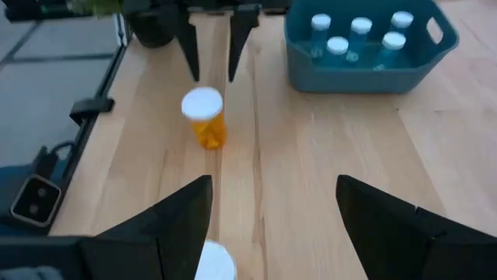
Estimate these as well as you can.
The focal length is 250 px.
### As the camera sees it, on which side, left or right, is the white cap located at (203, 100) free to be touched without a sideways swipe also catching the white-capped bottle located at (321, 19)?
Left.

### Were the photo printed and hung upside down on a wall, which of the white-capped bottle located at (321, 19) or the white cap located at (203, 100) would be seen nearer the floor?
The white-capped bottle.

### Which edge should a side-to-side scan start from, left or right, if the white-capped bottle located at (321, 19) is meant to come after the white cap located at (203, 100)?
Left.

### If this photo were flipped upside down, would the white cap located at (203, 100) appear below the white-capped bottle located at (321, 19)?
No.

